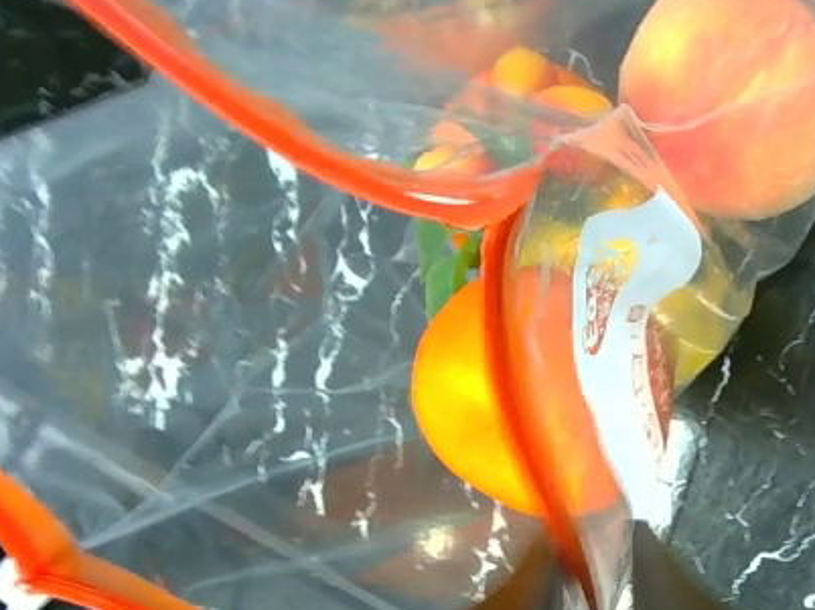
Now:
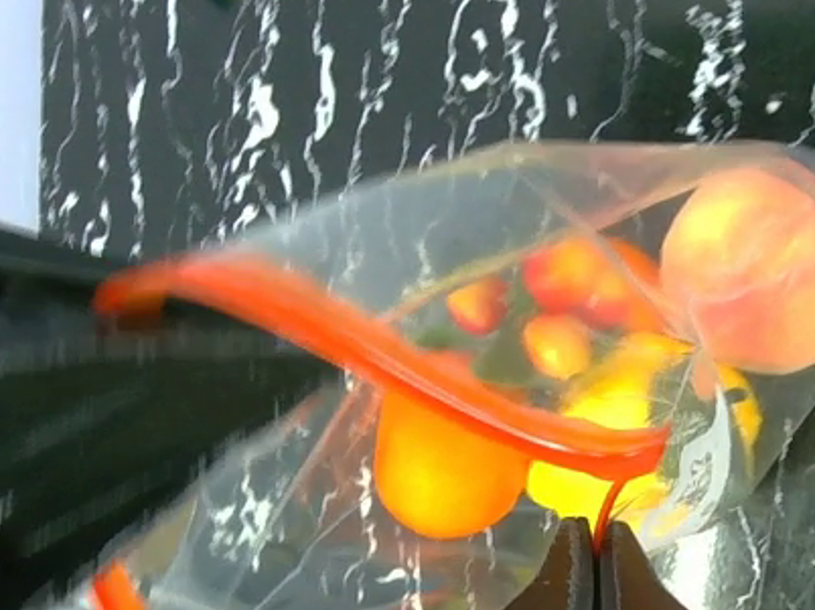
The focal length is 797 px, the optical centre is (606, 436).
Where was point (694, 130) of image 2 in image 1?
hidden
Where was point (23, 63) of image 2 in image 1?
out of view
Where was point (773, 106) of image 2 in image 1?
hidden
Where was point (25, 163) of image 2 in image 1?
out of view
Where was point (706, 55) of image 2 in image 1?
out of view
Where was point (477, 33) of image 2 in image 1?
out of view
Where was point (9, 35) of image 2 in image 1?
out of view
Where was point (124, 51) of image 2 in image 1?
out of view
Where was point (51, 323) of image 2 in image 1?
out of view
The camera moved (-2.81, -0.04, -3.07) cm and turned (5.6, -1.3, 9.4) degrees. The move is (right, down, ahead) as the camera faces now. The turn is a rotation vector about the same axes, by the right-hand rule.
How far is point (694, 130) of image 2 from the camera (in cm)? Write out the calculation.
Match in image 1: hidden, so can't triangulate
Depth by eye ≈ 36.7 cm
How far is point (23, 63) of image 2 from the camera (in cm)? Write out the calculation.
Match in image 1: out of view, so can't triangulate
Depth by eye ≈ 59.5 cm
